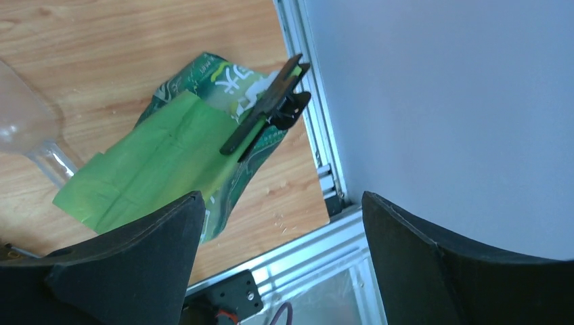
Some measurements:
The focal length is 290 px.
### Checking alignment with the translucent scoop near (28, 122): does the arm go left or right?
left

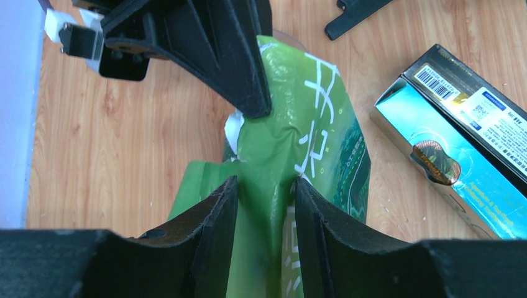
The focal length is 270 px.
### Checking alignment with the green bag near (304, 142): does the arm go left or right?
right

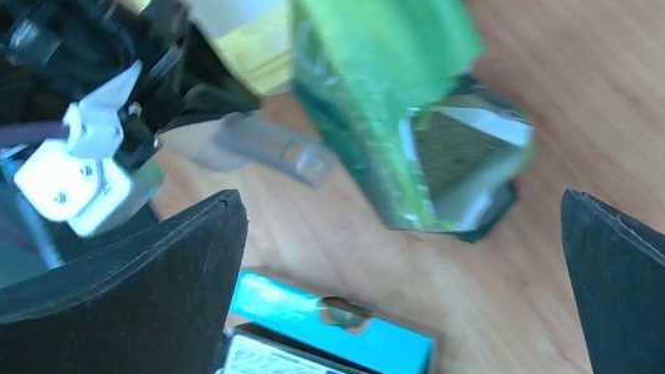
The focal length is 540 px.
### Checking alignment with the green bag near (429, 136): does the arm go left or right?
right

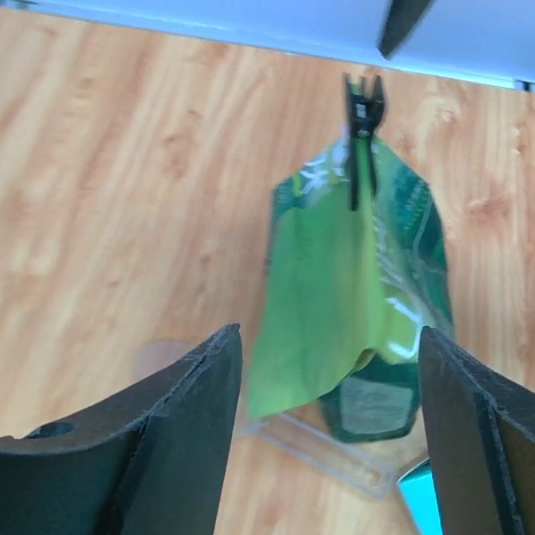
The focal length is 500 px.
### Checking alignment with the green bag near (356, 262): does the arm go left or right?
right

